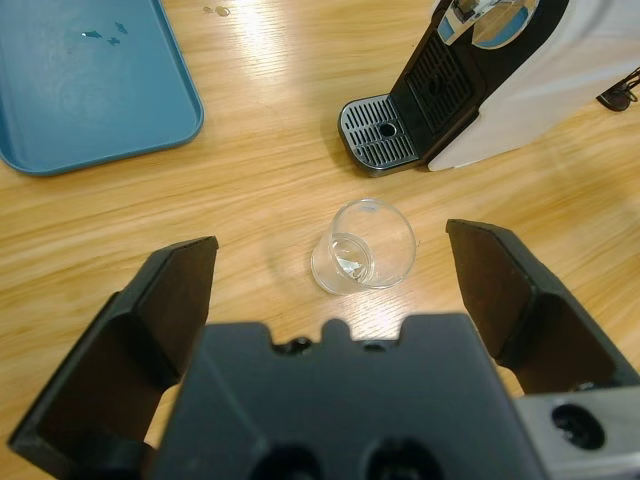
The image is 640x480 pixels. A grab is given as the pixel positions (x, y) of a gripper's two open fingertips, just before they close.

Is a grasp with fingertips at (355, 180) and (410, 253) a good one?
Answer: No

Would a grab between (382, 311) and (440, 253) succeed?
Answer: No

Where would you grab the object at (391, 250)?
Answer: [[346, 201], [391, 290]]

